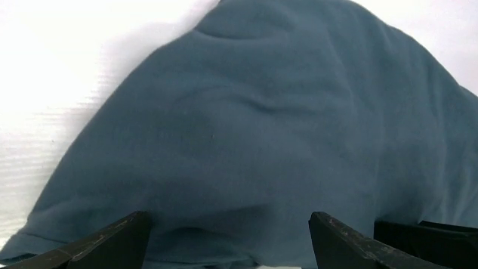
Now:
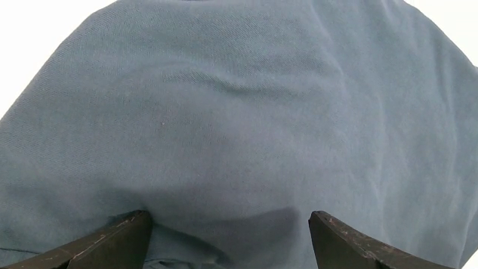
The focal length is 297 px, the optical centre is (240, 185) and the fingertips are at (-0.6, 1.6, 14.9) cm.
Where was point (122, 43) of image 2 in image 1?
[180, 72]
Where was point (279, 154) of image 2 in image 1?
[298, 162]
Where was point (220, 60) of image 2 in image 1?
[255, 84]
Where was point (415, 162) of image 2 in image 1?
[410, 169]
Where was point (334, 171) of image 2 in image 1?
[342, 177]
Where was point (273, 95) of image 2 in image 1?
[296, 113]
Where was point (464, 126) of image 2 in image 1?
[452, 137]
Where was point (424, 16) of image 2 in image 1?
[418, 43]
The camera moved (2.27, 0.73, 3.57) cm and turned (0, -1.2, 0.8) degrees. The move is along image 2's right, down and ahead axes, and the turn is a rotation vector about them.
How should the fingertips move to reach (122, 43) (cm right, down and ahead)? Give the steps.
In image 1: (180, 72)
Lens distortion: small
Corrected for the turn = (180, 72) rotated by (0, 1.2, -0.8) degrees = (185, 73)
Disparity in x = 185 - 122 = 63 px
Pixels from centre = 185 - 240 = -55 px
Depth = (focal length · move right - pixels from centre · move ahead) / disparity = (297 · 2.27 - (-55) · 3.57) / 63 = (674.19 - (-196.35)) / 63 = 870.54 / 63 = 13.8 cm
Right of the camera ≈ -5.6 cm
Down from the camera ≈ -6.7 cm
Offset = (right, down, depth) - fingertips = (-5.6, -6.7, 13.8) - (-0.6, 1.6, 14.9) = (-5.0, -8.3, -1.1) cm
Would the fingertips close on that exact spot? no
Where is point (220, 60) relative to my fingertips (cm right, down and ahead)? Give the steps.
In image 1: (255, 84)
Lens distortion: small
Corrected for the turn = (255, 84) rotated by (0, 1.2, -0.8) degrees = (260, 84)
Disparity in x = 260 - 220 = 40 px
Pixels from centre = 260 - 240 = 20 px
Depth = (focal length · move right - pixels from centre · move ahead) / disparity = (297 · 2.27 - 20 · 3.57) / 40 = (674.19 - 71.4) / 40 = 602.79 / 40 = 15.1 cm
Right of the camera = (x - centre x) · depth / focal length = (220 - 240) · 15.1 / 297 = -1.0 cm
Down from the camera = (y - centre y) · depth / focal length = (60 - 185) · 15.1 / 297 = -6.4 cm
Offset = (right, down, depth) - fingertips = (-1.0, -6.4, 15.1) - (-0.6, 1.6, 14.9) = (-0.4, -8.0, 0.2) cm
Would the fingertips close on that exact spot? no
